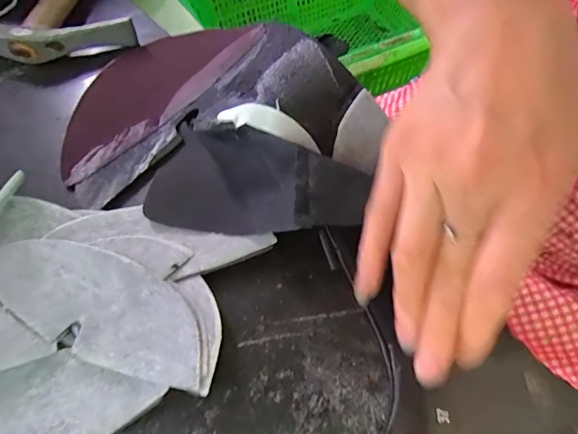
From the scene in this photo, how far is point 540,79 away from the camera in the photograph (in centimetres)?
16.5

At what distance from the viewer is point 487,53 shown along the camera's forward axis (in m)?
0.167

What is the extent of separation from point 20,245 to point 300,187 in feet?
0.531

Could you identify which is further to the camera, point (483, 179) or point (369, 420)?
point (369, 420)

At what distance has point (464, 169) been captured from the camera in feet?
0.536

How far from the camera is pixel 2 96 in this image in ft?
1.052

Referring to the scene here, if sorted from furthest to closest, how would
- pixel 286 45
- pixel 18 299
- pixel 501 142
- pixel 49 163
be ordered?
1. pixel 49 163
2. pixel 286 45
3. pixel 18 299
4. pixel 501 142

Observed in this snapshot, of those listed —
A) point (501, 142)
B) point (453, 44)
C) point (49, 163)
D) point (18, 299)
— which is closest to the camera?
point (501, 142)

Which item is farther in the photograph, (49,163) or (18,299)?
(49,163)

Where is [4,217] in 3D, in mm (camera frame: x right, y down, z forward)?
(-165, 1, 245)

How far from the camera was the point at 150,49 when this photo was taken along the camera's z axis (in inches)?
13.28

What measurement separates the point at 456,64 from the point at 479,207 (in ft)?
0.207

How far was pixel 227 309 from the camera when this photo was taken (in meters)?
0.222

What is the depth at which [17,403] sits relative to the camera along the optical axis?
7.94 inches

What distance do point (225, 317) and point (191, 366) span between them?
0.033 metres

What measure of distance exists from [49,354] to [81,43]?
0.246 m

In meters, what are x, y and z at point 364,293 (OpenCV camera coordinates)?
(0.039, 0.039, 0.211)

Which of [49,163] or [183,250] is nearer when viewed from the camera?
[183,250]

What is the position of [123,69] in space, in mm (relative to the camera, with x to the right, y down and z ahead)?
(-128, -114, 327)

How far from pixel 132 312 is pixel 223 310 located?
0.152ft

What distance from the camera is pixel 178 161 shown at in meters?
0.273

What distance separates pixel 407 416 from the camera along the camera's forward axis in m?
0.188

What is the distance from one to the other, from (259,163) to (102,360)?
13.0cm
